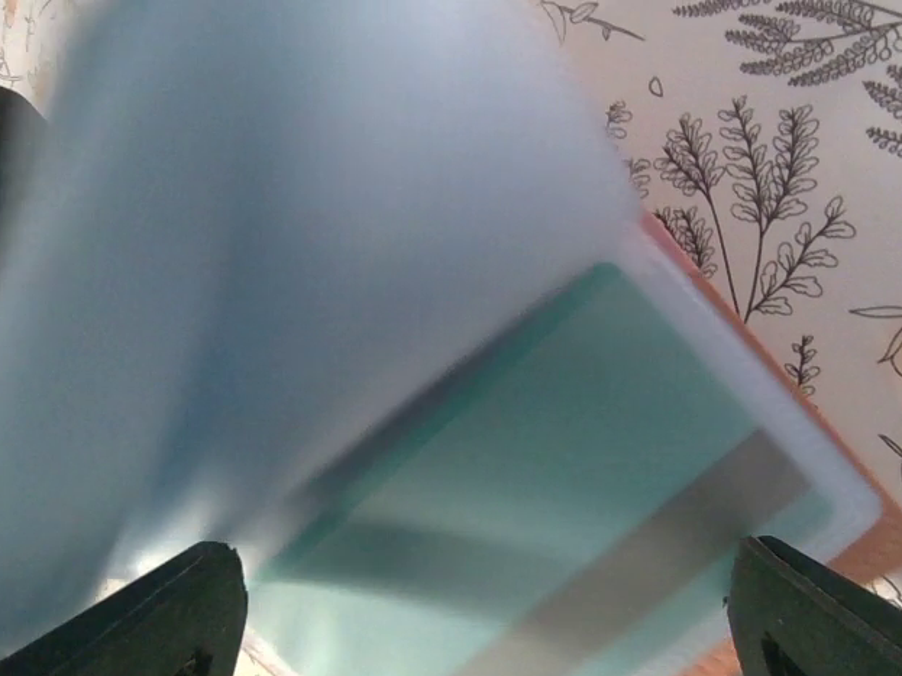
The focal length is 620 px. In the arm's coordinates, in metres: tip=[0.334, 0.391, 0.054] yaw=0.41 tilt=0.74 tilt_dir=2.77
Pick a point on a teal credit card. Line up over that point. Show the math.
Teal credit card: pixel (510, 560)
Spot straight below the gripper: (587, 530)
Gap right in the image ≈ -0.018 m
Gap up in the image ≈ -0.008 m
Image right, in the arm's axes = (cos(yaw), sin(yaw)) = (cos(0.41), sin(0.41)) = (0.917, 0.399)
Image up, in the arm's axes = (-sin(yaw), cos(yaw)) = (-0.399, 0.917)
Move = gap right × image right + gap up × image up = -0.018 × (0.917, 0.399) + (-0.008) × (-0.399, 0.917) = (-0.013, -0.015) m
Goal = tip + move = (0.334, 0.391) + (-0.013, -0.015) = (0.321, 0.376) m
Distance to move = √((-0.013)² + (-0.015)²) = 0.01985 m
Lined up to begin with (within 0.02 m)? 0.01985 < 0.02, so yes
